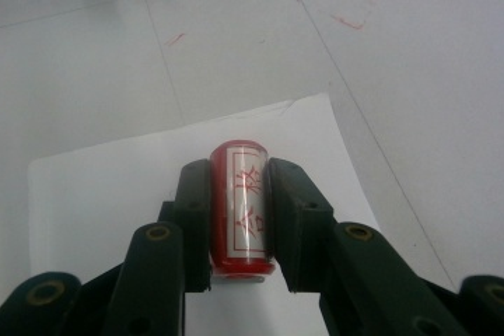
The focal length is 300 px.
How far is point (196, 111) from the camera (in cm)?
16.0
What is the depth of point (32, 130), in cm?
15.7
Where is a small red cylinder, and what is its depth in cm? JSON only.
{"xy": [240, 254], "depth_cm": 9.0}
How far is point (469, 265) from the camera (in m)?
0.134
